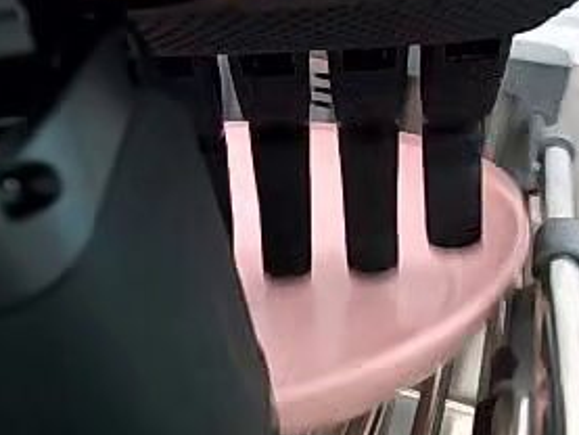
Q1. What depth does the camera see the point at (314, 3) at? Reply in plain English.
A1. The camera is 63 millimeters from the point at (314, 3).

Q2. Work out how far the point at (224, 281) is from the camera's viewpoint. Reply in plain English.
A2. Somewhere near 69 millimeters.

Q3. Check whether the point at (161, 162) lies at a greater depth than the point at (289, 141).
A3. No.

